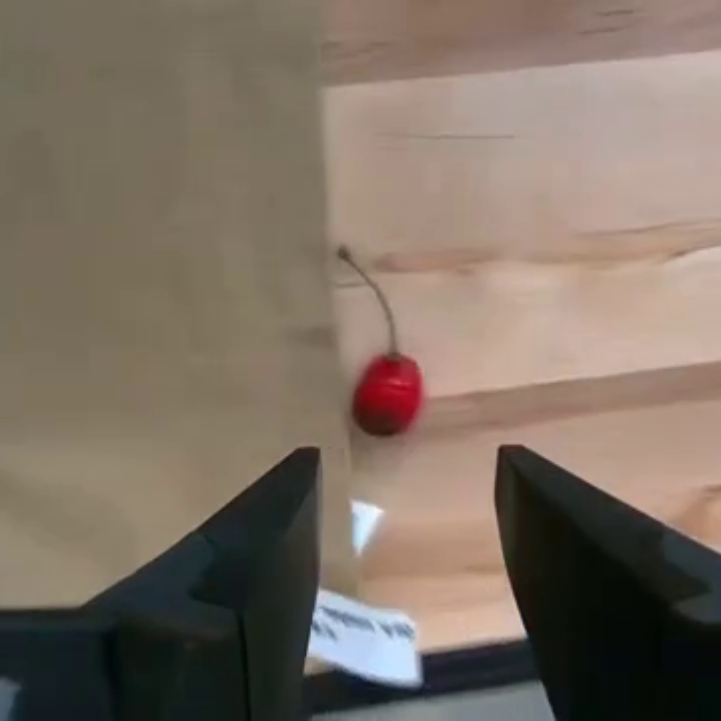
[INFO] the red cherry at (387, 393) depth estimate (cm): 17.6
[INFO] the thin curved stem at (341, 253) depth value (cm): 17.8
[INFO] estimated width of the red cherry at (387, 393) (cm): 1.8
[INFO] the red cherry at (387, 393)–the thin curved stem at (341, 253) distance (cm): 4.0
